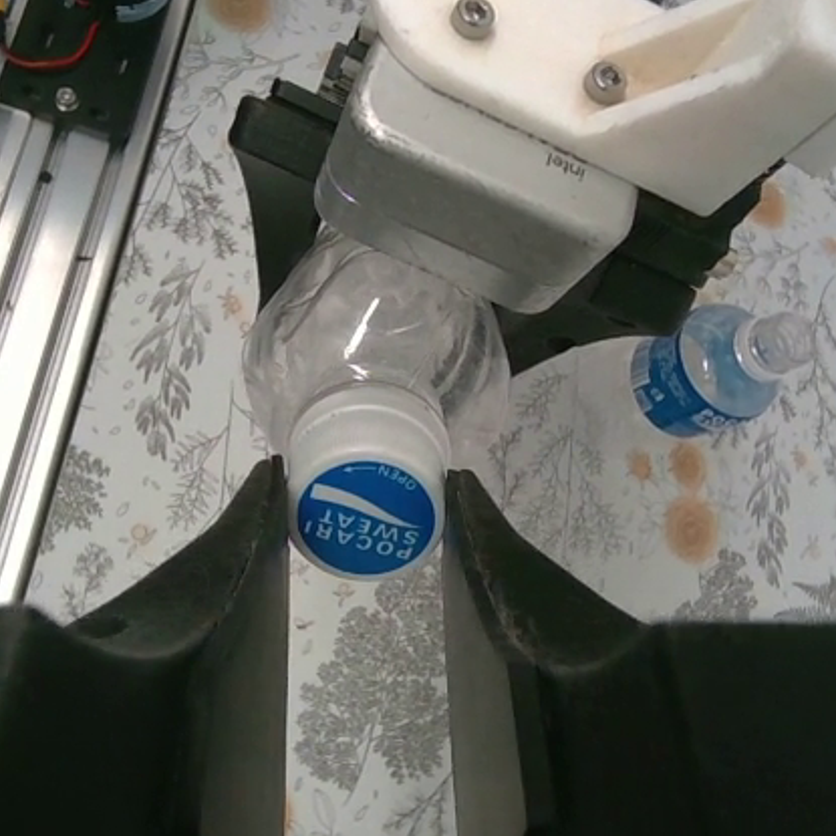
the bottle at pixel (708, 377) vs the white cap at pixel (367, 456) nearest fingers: white cap
